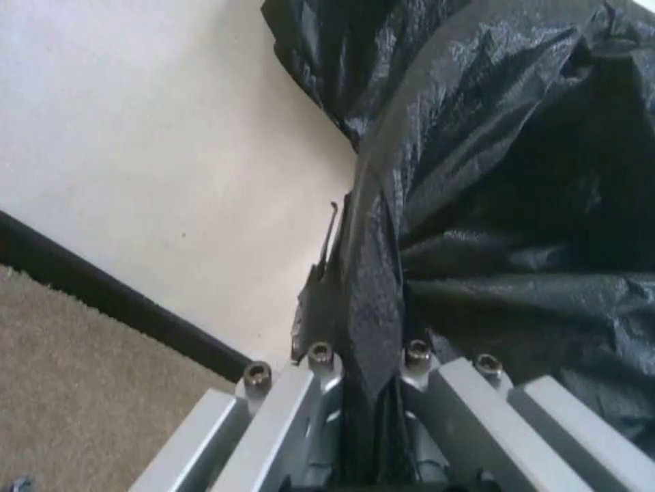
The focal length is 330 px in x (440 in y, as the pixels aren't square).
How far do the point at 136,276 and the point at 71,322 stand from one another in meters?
0.091

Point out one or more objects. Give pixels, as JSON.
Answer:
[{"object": "pinched film", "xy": [372, 300]}]

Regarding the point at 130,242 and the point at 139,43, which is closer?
the point at 139,43

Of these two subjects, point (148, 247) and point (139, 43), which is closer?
point (139, 43)

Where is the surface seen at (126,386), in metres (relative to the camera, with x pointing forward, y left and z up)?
(0.476, 0.293, -0.145)

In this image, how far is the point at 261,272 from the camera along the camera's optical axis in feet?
1.692

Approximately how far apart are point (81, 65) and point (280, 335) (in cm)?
40.7

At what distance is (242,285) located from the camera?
524mm

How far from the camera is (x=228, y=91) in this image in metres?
0.367

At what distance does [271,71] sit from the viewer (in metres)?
0.362

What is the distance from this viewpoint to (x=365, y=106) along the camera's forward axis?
1.077ft

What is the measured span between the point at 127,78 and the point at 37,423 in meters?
0.314

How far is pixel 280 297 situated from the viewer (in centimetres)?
54.9

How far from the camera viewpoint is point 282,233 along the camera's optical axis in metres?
0.481

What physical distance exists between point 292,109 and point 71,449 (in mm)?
405

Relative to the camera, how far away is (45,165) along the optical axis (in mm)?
372

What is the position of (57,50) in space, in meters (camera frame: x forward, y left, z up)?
(0.318, 0.265, 0.149)
